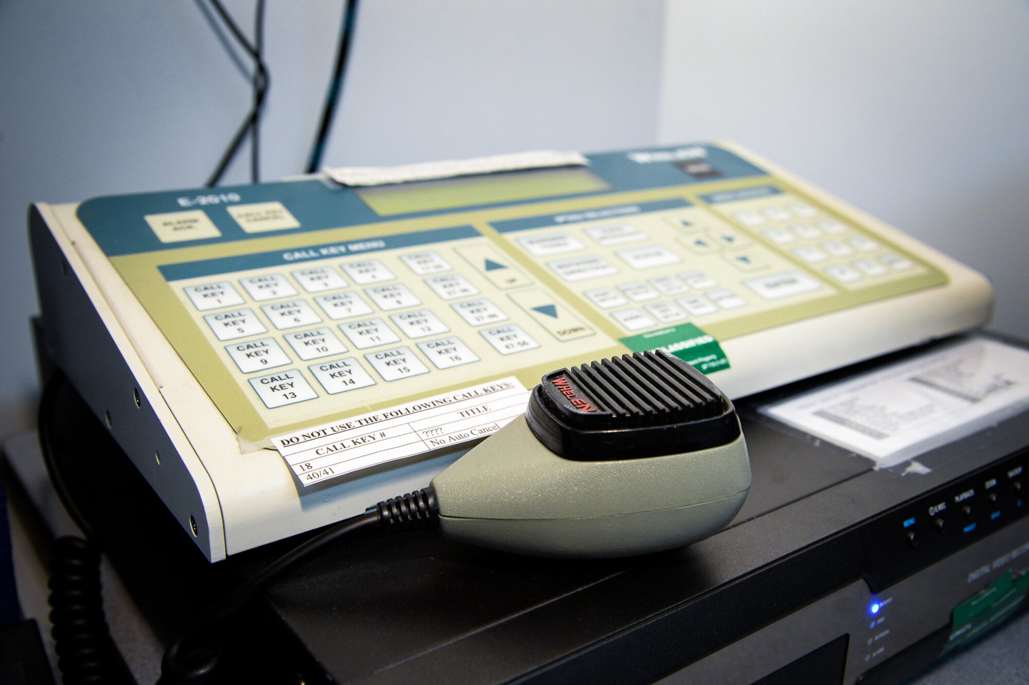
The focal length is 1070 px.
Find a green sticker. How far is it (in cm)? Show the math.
Position in the image: (683, 346)
Endpoints: (622, 337), (727, 358)
Apparent size = √((727 - 622)² + (358 - 337)²) = 107 px
Actual size ≈ 4.3 cm
Distance = focal length · actual size / apparent size = 1070 · 4.3 / 107 = 43.0 cm
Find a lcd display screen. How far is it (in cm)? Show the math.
Position in the image: (479, 190)
Endpoints: (358, 196), (605, 182)
Apparent size = √((605 - 358)² + (196 - 182)²) = 247 px
Actual size ≈ 12.0 cm
Distance = focal length · actual size / apparent size = 1070 · 12.0 / 247 = 52.0 cm
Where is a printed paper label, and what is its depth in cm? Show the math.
Position in the image: (401, 430)
Endpoints: (286, 461), (527, 397)
Apparent size = √((527 - 286)² + (461 - 397)²) = 249 px
Actual size ≈ 8.4 cm
Distance = focal length · actual size / apparent size = 1070 · 8.4 / 249 = 36.1 cm
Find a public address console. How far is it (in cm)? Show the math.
Position in the image: (447, 316)
Endpoints: (58, 359), (973, 273)
Apparent size = √((973 - 58)² + (359 - 273)²) = 919 px
Actual size ≈ 37.3 cm
Distance = focal length · actual size / apparent size = 1070 · 37.3 / 919 = 43.4 cm
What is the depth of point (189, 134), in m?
0.600
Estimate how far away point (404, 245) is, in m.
0.460
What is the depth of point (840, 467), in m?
0.402
